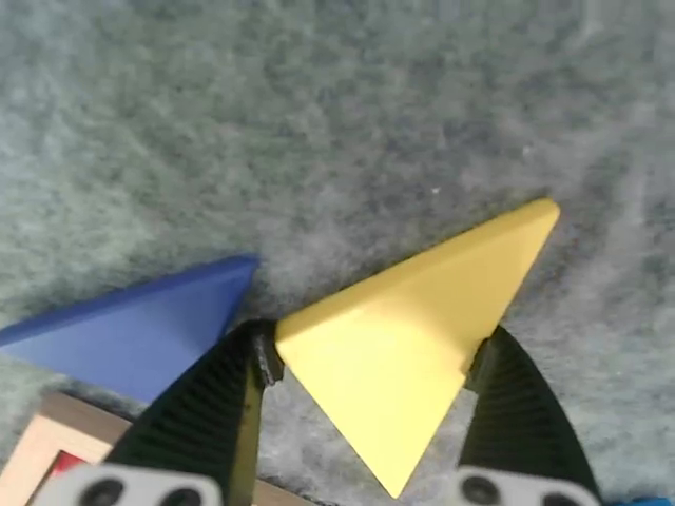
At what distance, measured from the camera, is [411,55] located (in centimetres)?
8.3

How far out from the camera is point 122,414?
0.440 feet

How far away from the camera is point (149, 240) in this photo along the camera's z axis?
0.343 feet

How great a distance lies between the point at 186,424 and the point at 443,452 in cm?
8.6

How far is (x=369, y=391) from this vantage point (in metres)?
0.116

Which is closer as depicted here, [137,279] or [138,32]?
[138,32]

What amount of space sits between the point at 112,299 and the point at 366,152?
66 millimetres

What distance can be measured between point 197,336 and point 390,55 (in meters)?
0.074

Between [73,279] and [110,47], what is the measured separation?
0.178ft

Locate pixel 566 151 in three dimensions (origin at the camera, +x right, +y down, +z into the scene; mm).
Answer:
(45, -18, 92)

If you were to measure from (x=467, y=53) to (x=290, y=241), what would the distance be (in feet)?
0.166

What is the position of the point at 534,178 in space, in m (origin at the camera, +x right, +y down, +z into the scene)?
(0.040, -0.014, 0.095)

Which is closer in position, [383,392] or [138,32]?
[138,32]

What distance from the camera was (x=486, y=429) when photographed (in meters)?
0.088

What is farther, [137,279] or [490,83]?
[137,279]

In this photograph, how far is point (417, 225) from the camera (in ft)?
0.332

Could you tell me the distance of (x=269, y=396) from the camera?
5.12 inches

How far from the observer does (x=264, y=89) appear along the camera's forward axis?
0.087m

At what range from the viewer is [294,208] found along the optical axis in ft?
0.327

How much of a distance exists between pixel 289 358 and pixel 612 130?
0.081 metres

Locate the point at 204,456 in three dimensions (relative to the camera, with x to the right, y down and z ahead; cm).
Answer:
(-2.2, 3.5, 8.1)
